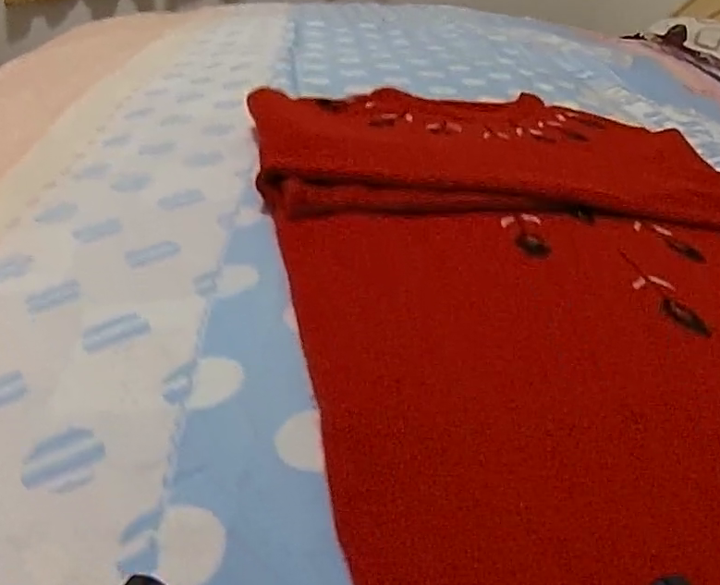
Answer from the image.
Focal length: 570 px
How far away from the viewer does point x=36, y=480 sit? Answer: 0.153 meters
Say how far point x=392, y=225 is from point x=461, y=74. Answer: 0.440 meters
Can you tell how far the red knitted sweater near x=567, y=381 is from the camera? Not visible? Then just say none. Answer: 0.183 meters
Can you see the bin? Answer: No
